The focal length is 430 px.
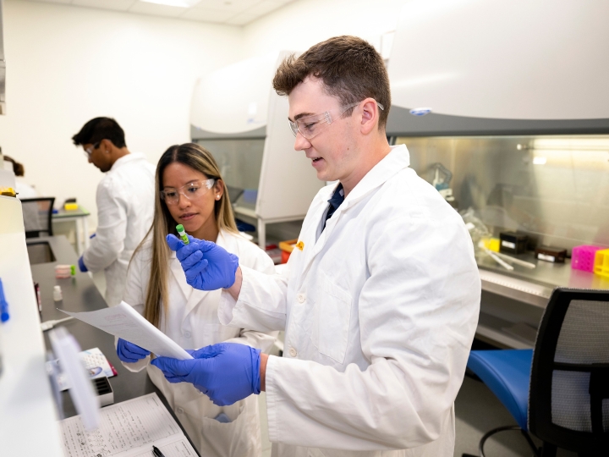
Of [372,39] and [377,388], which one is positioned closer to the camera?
[377,388]

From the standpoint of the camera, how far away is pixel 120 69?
4770mm

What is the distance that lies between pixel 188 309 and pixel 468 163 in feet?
6.57

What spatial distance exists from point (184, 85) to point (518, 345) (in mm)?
4443

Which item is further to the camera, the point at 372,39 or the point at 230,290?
the point at 372,39

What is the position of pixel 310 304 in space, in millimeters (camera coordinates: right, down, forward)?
(15, 184, 1048)

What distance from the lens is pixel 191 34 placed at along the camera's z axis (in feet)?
16.6

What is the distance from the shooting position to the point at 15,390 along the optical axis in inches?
13.6

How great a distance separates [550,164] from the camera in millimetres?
2307

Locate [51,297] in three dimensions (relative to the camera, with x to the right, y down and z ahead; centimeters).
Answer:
(-124, 34, 212)

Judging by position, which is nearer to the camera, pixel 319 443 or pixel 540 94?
pixel 319 443

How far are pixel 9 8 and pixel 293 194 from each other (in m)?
3.37

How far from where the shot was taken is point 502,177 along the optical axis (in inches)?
99.1

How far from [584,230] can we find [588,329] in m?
0.97

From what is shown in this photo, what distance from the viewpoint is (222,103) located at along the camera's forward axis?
3.97m

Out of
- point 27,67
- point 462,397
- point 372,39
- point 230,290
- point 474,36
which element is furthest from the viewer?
point 27,67

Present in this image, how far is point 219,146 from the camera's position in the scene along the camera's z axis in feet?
14.0

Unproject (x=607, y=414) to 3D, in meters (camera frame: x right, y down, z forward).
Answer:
(1.04, 0.63, 1.47)

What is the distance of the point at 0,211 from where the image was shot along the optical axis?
0.86 m

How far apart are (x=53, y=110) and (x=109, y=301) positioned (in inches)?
110

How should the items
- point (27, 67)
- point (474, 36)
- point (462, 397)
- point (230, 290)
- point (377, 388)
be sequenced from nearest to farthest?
1. point (377, 388)
2. point (230, 290)
3. point (474, 36)
4. point (462, 397)
5. point (27, 67)

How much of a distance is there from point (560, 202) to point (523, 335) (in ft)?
2.53

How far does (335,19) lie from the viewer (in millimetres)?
3859
